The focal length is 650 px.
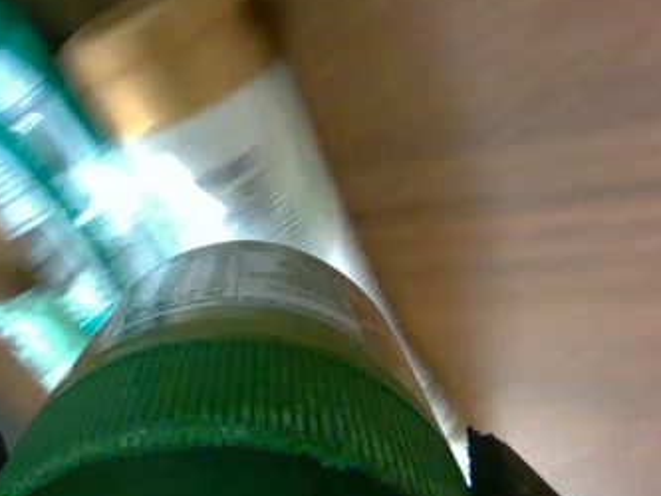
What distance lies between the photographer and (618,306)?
0.186 meters

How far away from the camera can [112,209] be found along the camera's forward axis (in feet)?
0.764

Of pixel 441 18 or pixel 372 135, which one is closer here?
pixel 441 18

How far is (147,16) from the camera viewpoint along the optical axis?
0.459 ft

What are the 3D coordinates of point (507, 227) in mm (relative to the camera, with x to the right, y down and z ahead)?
(47, -6, 185)

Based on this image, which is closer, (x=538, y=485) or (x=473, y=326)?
(x=538, y=485)

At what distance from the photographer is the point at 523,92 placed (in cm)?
16.0

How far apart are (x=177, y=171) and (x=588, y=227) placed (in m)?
0.104

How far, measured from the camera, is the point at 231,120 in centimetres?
15.3

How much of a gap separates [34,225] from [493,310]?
0.190 m

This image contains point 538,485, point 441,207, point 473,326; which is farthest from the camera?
point 473,326

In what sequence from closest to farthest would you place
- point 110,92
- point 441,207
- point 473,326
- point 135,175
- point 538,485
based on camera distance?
point 538,485
point 110,92
point 135,175
point 441,207
point 473,326

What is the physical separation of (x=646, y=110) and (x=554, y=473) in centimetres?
14.3

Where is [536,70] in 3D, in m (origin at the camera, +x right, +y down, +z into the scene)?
(0.046, -0.040, 0.155)

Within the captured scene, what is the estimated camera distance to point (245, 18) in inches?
6.16

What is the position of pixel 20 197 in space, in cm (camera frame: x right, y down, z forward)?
(-13.3, -2.2, 25.9)

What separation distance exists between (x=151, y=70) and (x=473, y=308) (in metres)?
0.123

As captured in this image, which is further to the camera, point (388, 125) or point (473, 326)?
point (473, 326)

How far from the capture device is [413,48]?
0.165 meters

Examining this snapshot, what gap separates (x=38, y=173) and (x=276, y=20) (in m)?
0.124

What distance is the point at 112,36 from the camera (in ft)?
0.464

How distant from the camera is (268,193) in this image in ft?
0.534
